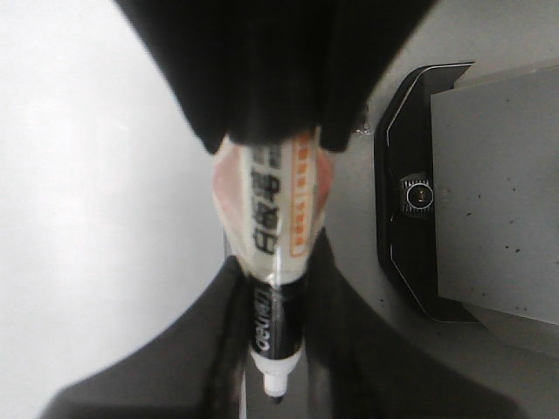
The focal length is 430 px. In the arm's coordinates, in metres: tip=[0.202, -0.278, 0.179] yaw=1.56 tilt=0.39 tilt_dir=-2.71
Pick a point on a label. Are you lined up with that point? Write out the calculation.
Label: pixel (275, 210)
Going straight down, the gripper lands at: (278, 314)
Gap right in the image ≈ 0.003 m
Gap up in the image ≈ 0.030 m
Image right, in the arm's axes = (cos(yaw), sin(yaw)) = (cos(1.56), sin(1.56)) = (0.011, 1.000)
Image up, in the arm's axes = (-sin(yaw), cos(yaw)) = (-1.000, 0.011)
Move = gap right × image right + gap up × image up = 0.003 × (0.011, 1.000) + 0.030 × (-1.000, 0.011) = (-0.030, 0.003) m
Target = tip + move = (0.202, -0.278) + (-0.030, 0.003) = (0.172, -0.275) m
Length of the move = √((-0.030)² + 0.003²) = 0.030 m
Lined up (within 0.02 m)? 0.030 ≥ 0.02, so no
